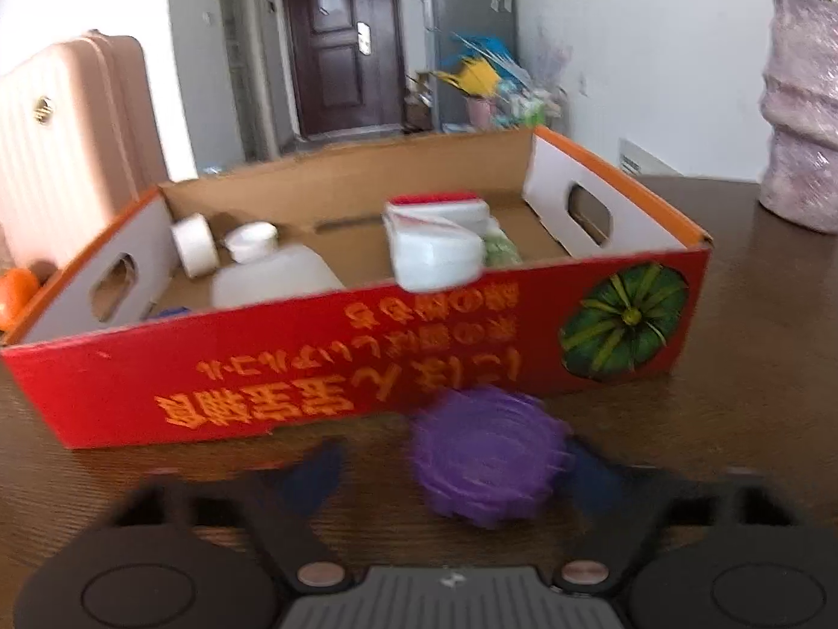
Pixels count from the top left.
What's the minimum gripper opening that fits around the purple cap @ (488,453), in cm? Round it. approximately 5 centimeters
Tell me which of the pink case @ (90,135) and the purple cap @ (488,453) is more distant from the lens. the pink case
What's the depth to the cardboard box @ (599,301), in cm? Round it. approximately 16 centimeters
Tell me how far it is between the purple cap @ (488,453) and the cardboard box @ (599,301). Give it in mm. approximately 70 millimeters
